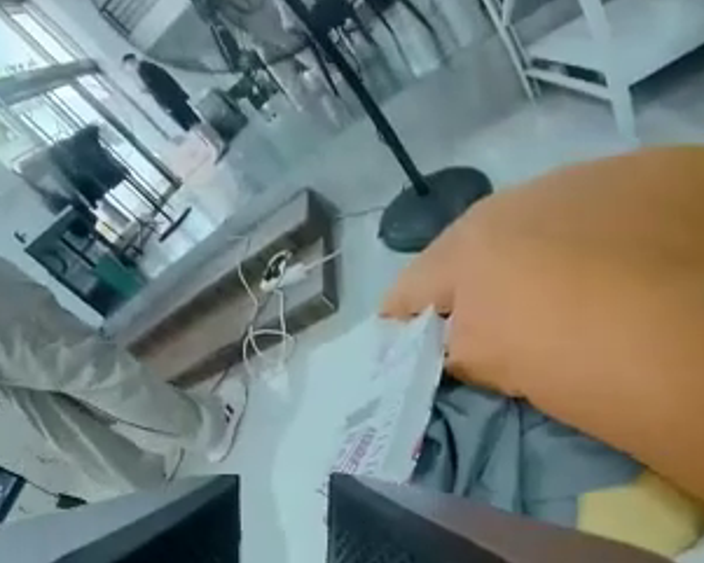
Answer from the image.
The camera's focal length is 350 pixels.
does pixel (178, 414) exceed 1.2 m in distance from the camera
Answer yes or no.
No.
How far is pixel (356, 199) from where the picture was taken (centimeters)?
160.0 cm.
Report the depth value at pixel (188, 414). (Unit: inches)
37.8 in.
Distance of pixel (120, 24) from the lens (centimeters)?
483.9 cm.
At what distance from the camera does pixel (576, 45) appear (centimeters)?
104.9 cm.
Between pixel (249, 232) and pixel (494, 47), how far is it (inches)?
51.8 in.
